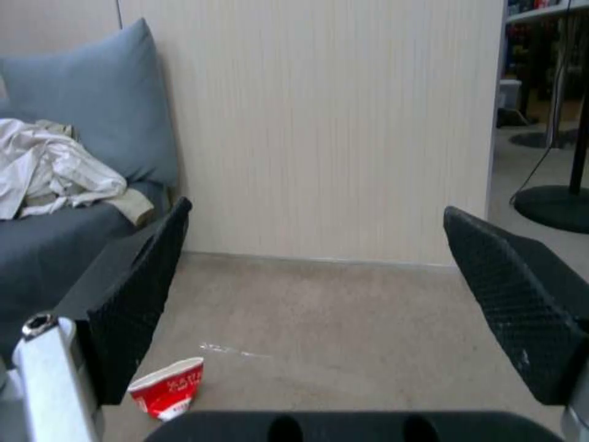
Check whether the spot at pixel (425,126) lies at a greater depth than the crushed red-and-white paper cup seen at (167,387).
Yes

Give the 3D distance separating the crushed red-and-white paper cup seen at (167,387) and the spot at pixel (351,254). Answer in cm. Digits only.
70.8

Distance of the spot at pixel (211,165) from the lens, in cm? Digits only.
117.2

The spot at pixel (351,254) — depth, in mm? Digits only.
1130

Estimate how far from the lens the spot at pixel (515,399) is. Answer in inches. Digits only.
25.0

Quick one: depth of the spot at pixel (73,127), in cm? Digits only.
104.9

